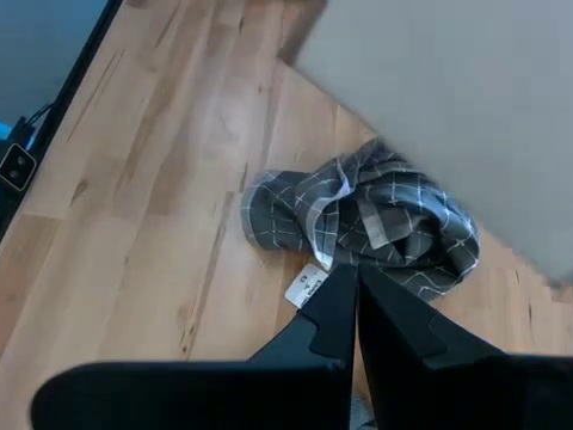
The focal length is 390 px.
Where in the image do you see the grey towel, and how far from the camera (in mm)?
(370, 227), 436 mm

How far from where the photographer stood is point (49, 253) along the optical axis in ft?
1.501

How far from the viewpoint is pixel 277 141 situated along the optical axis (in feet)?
1.784

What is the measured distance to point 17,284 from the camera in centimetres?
44.1

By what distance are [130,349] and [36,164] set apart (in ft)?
0.852

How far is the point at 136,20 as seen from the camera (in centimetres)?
62.0

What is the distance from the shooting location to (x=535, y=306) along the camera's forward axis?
1.534 feet

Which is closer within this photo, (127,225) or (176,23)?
(127,225)

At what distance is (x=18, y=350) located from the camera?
16.29 inches

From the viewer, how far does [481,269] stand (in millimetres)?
485

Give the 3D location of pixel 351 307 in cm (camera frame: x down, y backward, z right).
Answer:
(1.8, -7.5, 1.3)

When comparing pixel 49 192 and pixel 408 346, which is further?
pixel 49 192

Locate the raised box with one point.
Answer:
(500, 131)

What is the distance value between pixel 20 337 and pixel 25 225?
0.128 m

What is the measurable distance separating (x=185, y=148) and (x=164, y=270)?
0.169 meters

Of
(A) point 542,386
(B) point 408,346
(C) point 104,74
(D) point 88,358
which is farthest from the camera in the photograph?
(C) point 104,74

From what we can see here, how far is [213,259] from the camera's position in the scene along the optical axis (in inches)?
18.39

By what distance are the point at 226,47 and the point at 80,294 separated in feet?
1.345

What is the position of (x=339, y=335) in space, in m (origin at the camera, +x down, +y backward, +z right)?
(0.020, -0.064, 0.009)
